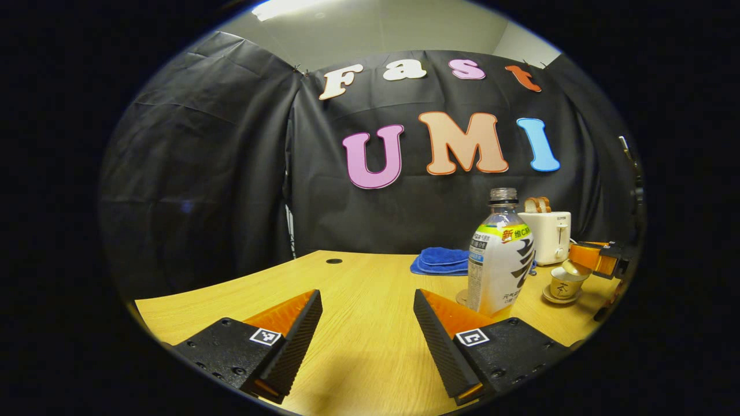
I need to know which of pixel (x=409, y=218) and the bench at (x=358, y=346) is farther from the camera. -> pixel (x=409, y=218)
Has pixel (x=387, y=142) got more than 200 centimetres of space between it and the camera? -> nope
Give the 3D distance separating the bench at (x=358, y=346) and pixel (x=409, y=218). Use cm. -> 61.8 centimetres
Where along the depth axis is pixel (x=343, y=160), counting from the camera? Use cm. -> 86.4 centimetres
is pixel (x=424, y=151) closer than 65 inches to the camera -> yep
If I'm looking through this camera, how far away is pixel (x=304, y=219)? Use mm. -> 900 millimetres
